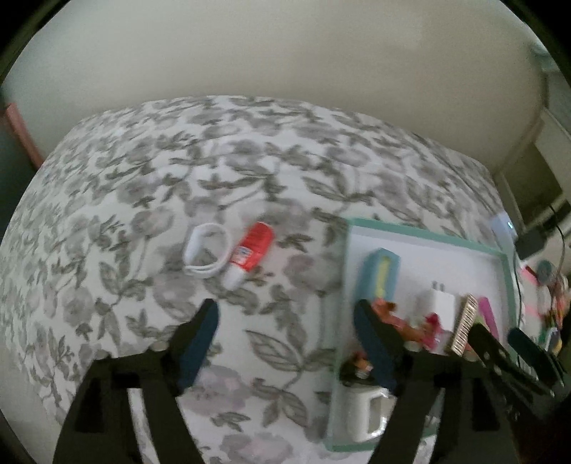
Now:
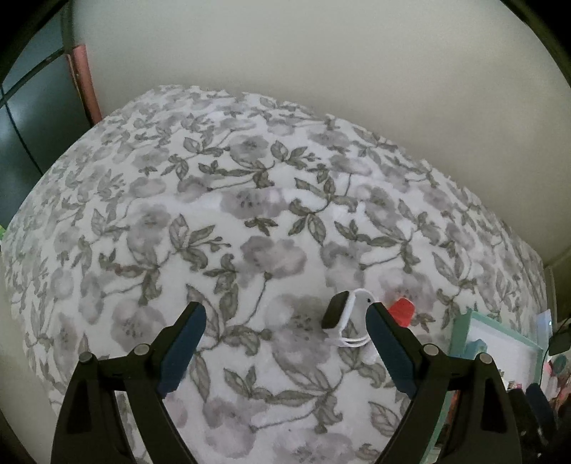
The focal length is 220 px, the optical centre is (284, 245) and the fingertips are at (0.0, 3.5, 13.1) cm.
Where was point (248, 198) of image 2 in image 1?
[134, 186]
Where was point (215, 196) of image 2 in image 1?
[113, 193]
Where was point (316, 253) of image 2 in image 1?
[181, 209]
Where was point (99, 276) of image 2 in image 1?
[52, 281]
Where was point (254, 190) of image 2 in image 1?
[138, 179]
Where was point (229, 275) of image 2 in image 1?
[124, 245]
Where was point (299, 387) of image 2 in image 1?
[177, 320]
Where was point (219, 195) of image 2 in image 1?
[115, 191]
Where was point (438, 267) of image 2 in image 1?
[313, 189]
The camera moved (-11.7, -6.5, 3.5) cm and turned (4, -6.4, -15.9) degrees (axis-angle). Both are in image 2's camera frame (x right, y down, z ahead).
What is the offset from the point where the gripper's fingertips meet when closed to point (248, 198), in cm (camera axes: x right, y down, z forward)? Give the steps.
Match in image 1: (134, 186)
Lens distortion: too large to triangulate
Depth by eye ≈ 24.7 cm
Right of the camera = (x − centre x) × depth / focal length = (248 − 284) × 24.7 / 220 = -4.0 cm
Down from the camera = (y − centre y) × depth / focal length = (198 − 245) × 24.7 / 220 = -5.3 cm
Offset = (right, down, depth) − fingertips = (-4.0, -5.3, 24.7) − (0.0, 3.5, 13.1) = (-4.0, -8.8, 11.6) cm
Would the fingertips close on that exact spot? no
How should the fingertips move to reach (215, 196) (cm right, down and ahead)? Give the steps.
Match in image 1: (113, 193)
Lens distortion: too large to triangulate
Depth by eye ≈ 24.4 cm
Right of the camera ≈ -8.1 cm
Down from the camera ≈ -5.7 cm
Offset = (right, down, depth) − fingertips = (-8.1, -5.7, 24.4) − (0.0, 3.5, 13.1) = (-8.1, -9.2, 11.3) cm
Would the fingertips close on that exact spot? no
